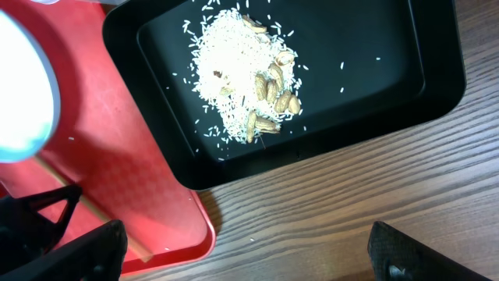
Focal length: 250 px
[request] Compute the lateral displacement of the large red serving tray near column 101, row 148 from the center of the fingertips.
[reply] Estimate: 7.2 inches to the left.
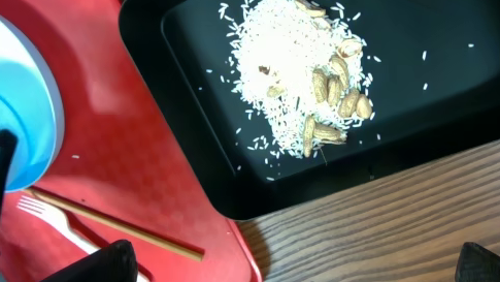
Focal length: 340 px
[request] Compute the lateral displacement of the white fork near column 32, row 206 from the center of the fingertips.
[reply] Estimate: 11.1 inches to the left.
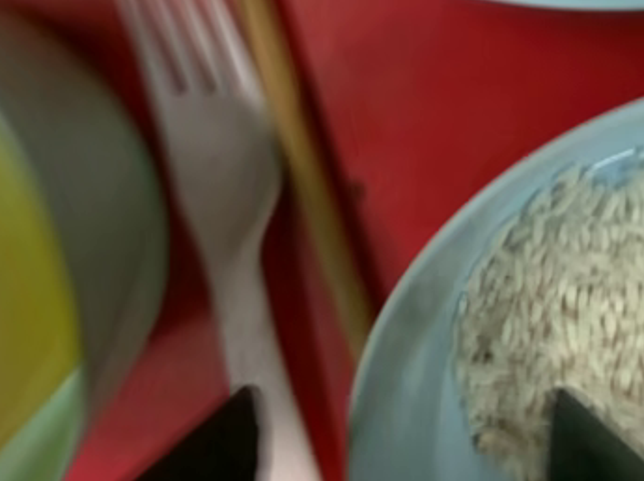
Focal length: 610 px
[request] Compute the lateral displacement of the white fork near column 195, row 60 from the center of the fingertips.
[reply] Estimate: 1.7 inches to the left.
